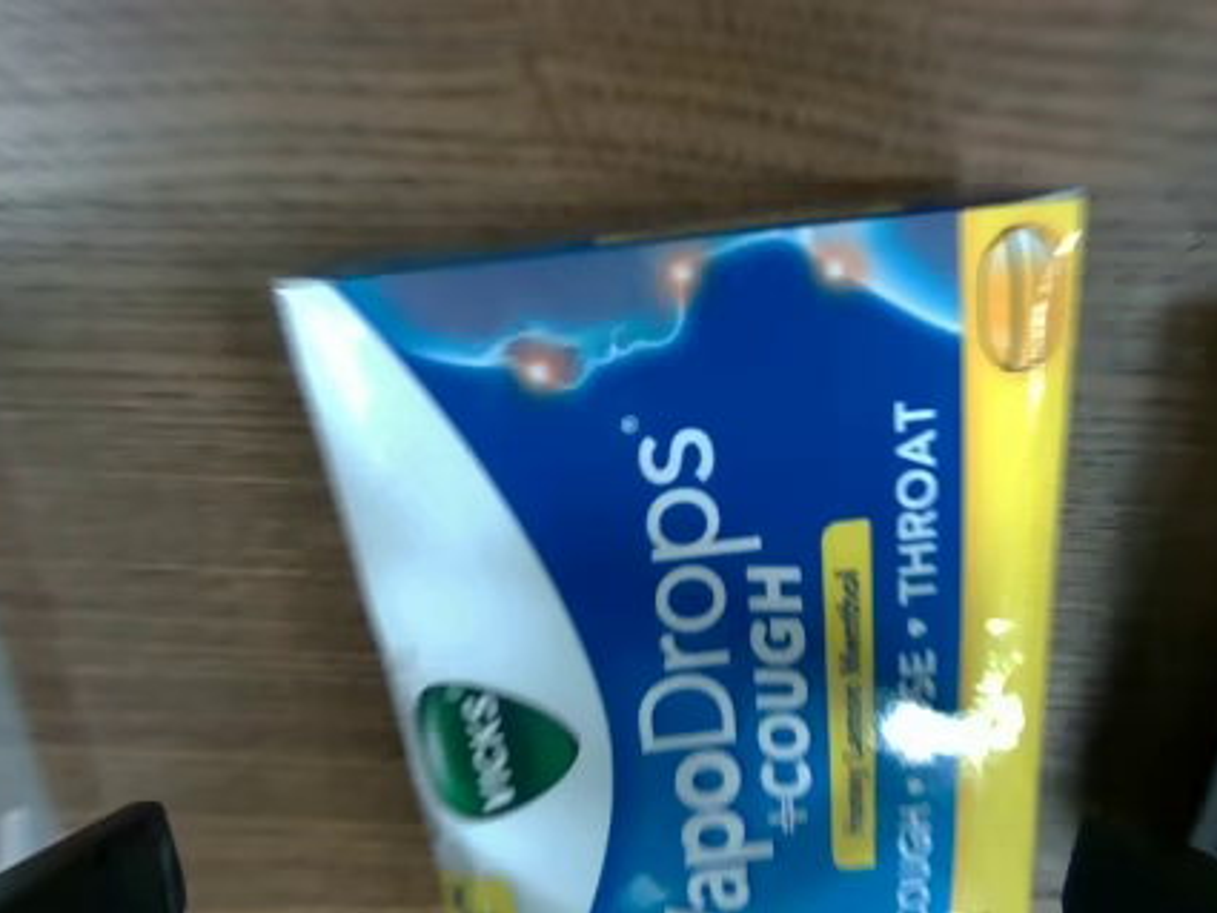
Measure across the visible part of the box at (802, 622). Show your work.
Physical size ≈ 7.7 cm
Opposite edges: (388, 666), (1049, 597)
Apparent size = √((1049 − 388)² + (666 − 597)²) = 665 px
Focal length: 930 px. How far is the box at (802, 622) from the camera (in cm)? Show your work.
Depth = focal length × physical size ÷ apparent size = 930 × 7.7 ÷ 665 = 10.8 cm
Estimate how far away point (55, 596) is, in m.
0.136
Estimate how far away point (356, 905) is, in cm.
15.9
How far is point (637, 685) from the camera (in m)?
0.109
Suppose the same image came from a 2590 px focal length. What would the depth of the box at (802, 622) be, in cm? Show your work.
Depth = focal length × physical size ÷ apparent size = 2590 × 7.7 ÷ 665 = 30.0 cm
